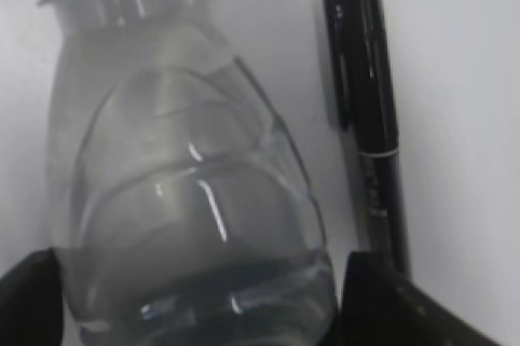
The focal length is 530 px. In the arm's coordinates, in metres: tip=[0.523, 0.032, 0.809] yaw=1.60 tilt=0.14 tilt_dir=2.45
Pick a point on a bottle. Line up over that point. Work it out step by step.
Bottle: pixel (189, 265)
Going straight down, the gripper lands at: (200, 305)
Gap right in the image: about -0.004 m
Gap up in the image: about 0.016 m
Image right, in the arm's axes = (cos(yaw), sin(yaw)) = (cos(1.60), sin(1.60)) = (-0.029, 1.000)
Image up, in the arm's axes = (-sin(yaw), cos(yaw)) = (-1.000, -0.029)
Move = gap right * image right + gap up * image up = -0.004 * (-0.029, 1.000) + 0.016 * (-1.000, -0.029) = (-0.016, -0.004) m
New position = tip + move = (0.523, 0.032) + (-0.016, -0.004) = (0.507, 0.028) m
Length of the move = sqrt((-0.016)^2 + (-0.004)^2) = 0.016 m
Lined up before the move (within 0.02 m)? 0.016 < 0.02, so yes
